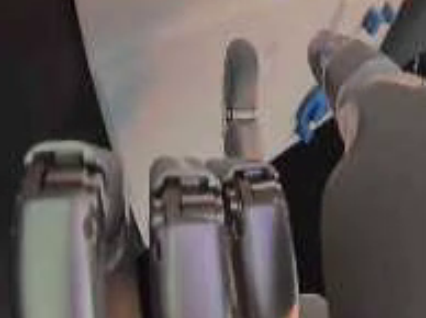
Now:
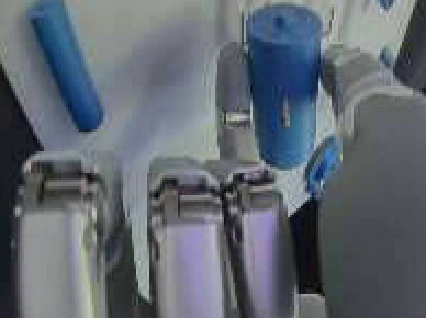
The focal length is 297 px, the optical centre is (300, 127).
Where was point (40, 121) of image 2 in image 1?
out of view
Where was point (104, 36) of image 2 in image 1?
out of view
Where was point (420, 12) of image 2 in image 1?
out of view
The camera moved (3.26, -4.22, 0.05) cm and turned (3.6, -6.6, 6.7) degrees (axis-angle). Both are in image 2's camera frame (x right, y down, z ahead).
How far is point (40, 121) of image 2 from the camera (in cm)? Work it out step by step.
Match in image 1: out of view, so can't triangulate
Estimated depth ~ 10.5 cm
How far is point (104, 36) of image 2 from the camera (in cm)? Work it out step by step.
Match in image 1: out of view, so can't triangulate
Estimated depth ~ 11.2 cm
